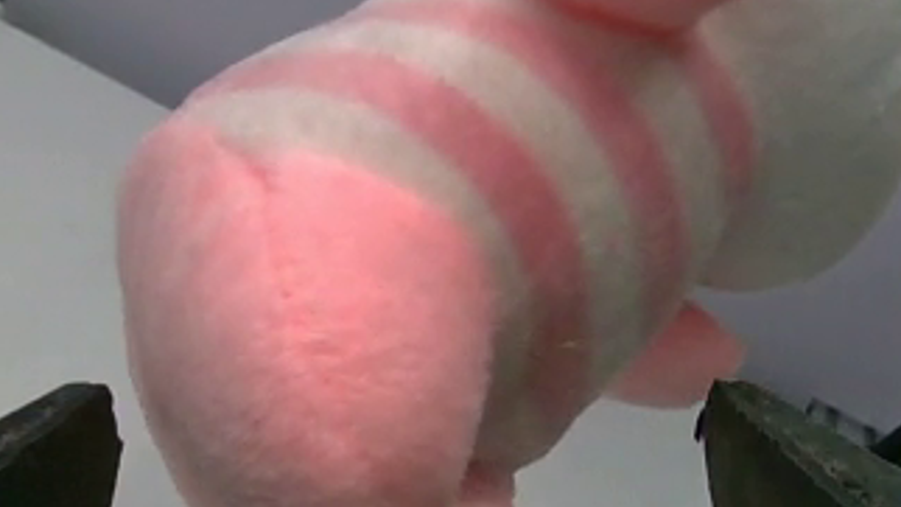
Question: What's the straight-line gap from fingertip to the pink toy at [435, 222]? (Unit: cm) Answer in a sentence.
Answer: The separation between the fingertips and the pink toy at [435, 222] measures 3.8 centimeters.

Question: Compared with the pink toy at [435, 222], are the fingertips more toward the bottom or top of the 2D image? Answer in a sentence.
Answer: The fingertips are nearer the bottom of the 2D image than the pink toy at [435, 222].

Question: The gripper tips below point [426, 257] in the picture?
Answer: Yes.

